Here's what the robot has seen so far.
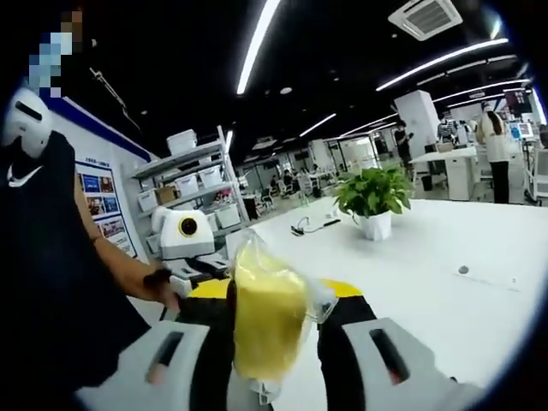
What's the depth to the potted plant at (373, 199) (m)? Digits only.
0.59
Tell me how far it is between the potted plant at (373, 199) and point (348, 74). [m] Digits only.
3.42
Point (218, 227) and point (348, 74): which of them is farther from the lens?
point (348, 74)
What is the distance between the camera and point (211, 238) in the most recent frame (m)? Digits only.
0.23
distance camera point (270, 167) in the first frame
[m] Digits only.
5.71
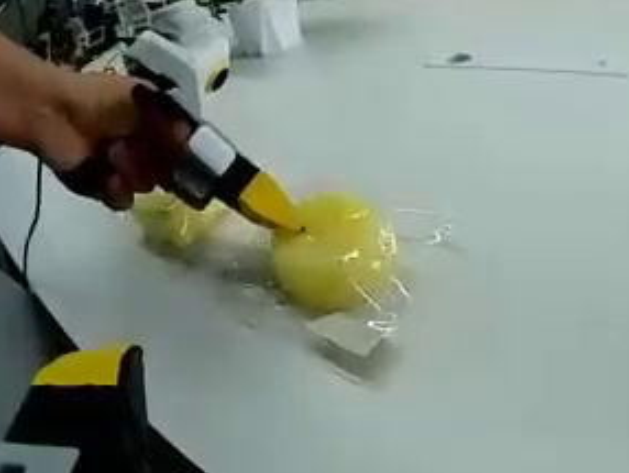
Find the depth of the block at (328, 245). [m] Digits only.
0.30
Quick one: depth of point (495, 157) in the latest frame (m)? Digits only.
0.39
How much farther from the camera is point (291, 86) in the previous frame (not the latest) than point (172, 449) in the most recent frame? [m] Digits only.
2.68
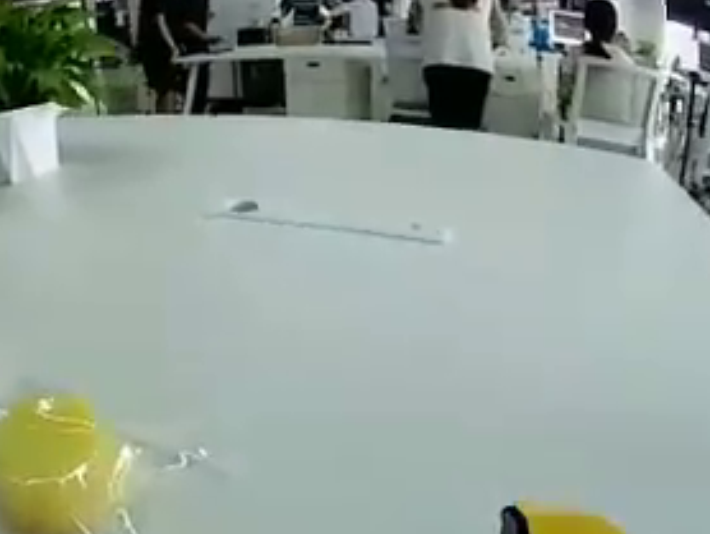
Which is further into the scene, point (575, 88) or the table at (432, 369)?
point (575, 88)
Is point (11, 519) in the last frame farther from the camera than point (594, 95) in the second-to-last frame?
No.
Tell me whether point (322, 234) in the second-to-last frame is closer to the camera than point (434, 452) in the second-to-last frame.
No.
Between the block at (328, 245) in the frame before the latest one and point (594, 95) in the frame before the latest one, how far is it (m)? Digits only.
0.36
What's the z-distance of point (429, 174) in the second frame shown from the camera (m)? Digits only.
0.40
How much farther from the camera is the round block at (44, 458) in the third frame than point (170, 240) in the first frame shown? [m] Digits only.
0.03
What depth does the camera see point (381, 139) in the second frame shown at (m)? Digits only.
0.48
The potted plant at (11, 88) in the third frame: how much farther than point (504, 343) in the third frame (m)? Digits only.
0.27
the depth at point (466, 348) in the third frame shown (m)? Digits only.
0.40
